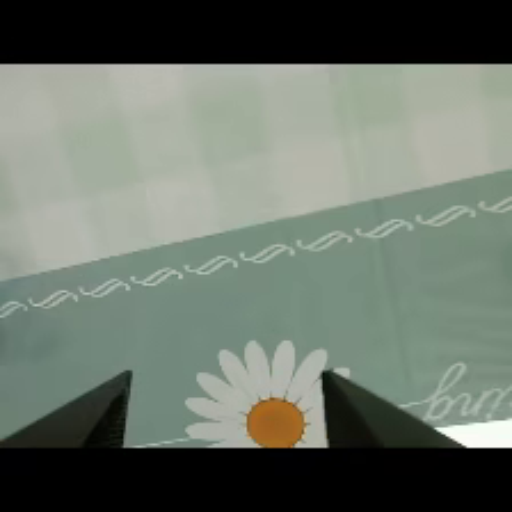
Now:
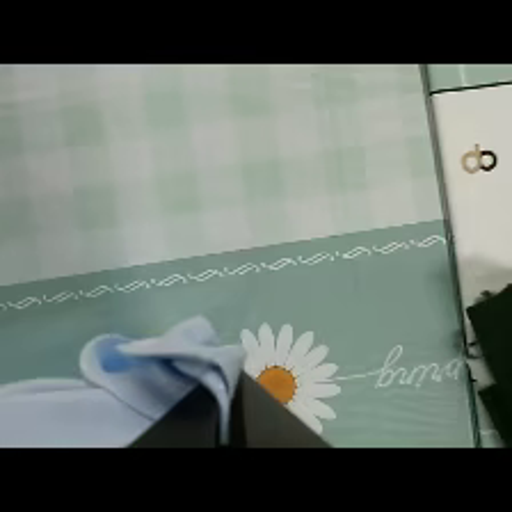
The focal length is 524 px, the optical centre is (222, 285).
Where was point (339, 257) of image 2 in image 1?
[360, 236]
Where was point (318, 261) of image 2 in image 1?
[328, 246]
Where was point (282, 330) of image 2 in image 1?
[278, 349]
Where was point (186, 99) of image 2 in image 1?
out of view
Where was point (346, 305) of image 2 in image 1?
[375, 308]
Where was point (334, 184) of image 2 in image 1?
[351, 118]
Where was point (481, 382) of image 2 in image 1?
out of view
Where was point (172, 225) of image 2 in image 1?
[103, 207]
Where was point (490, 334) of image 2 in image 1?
out of view
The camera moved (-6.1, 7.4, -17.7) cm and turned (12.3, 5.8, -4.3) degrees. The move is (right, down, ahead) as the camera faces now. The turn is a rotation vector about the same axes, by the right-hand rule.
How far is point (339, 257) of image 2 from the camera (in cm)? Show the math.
In image 1: (360, 236)
Lens distortion: small
With the camera's turn undone = (360, 236) rotated by (-12.3, -5.8, 4.3) degrees = (304, 357)
Parallax in y = 357 - 257 = 100 px
Pixels from centre = 357 - 285 = 72 px
Depth = (focal length * move down - pixels from centre * move ahead) / parallax = (524 * 7.4 - 72 * (-17.7)) / 100 = (3877.6 - (-1274.4)) / 100 = 5152 / 100 = 51.5 cm
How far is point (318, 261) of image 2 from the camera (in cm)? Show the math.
In image 1: (328, 246)
Lens distortion: small
With the camera's turn undone = (328, 246) rotated by (-12.3, -5.8, 4.3) degrees = (273, 365)
Parallax in y = 365 - 261 = 104 px
Pixels from centre = 365 - 285 = 80 px
Depth = (focal length * move down - pixels from centre * move ahead) / parallax = (524 * 7.4 - 80 * (-17.7)) / 104 = (3877.6 - (-1416)) / 104 = 5293.6 / 104 = 50.9 cm
